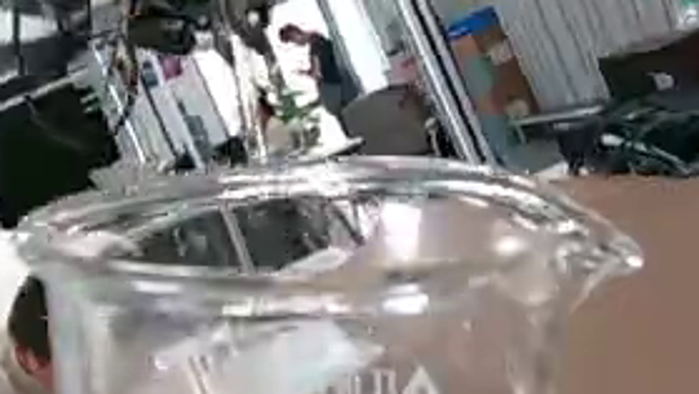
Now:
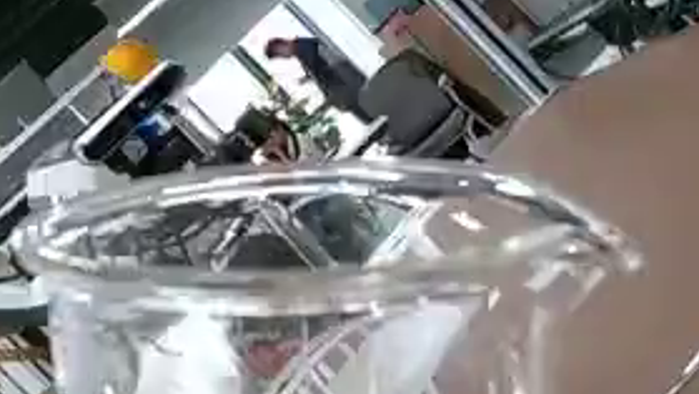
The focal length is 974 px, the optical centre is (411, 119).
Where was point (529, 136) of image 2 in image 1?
hidden
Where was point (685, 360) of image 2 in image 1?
out of view
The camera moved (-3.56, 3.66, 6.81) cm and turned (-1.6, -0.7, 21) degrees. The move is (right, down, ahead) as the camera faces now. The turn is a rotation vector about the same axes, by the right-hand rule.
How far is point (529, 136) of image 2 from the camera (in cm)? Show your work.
Match in image 1: hidden, so can't triangulate
Estimated depth: about 124.4 cm
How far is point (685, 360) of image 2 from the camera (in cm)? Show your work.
Match in image 1: out of view, so can't triangulate
Estimated depth: about 49.8 cm
